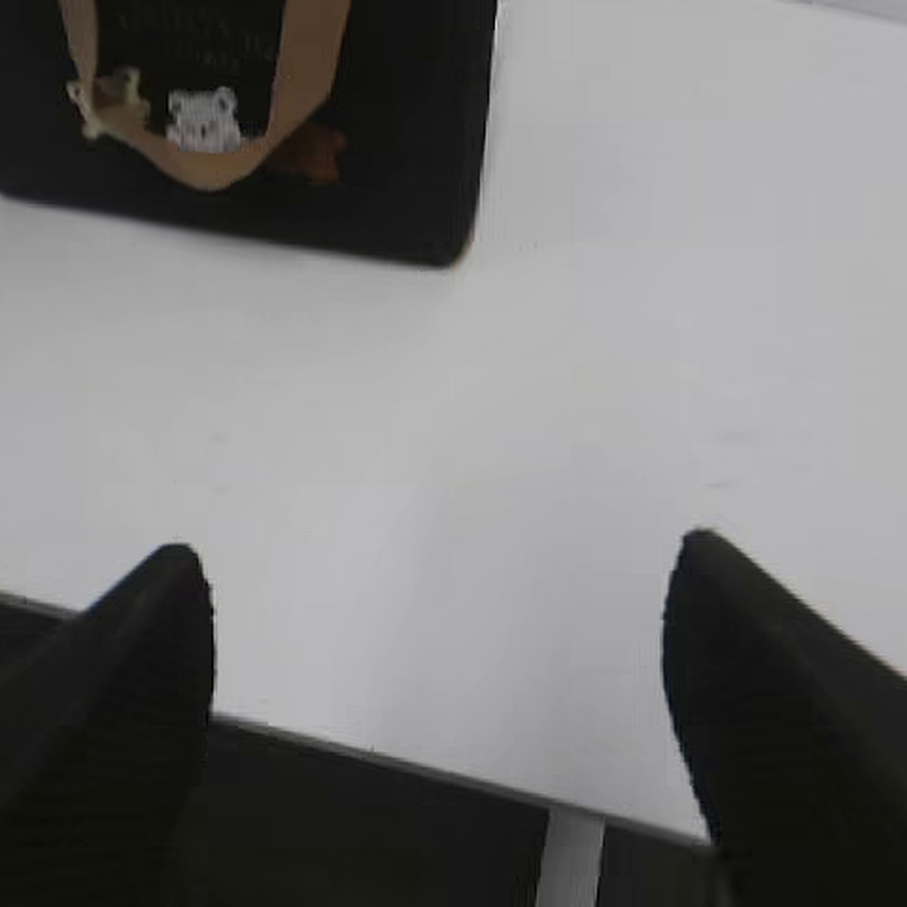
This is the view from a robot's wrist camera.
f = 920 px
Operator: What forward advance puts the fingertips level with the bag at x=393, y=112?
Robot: around 12.4 inches
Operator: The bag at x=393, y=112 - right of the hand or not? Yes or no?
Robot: no
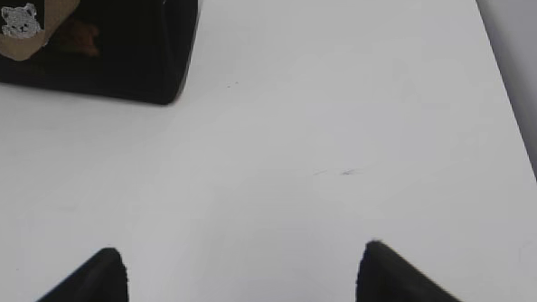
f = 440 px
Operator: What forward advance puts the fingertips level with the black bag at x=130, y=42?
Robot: around 10.8 inches
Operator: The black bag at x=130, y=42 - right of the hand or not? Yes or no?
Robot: no
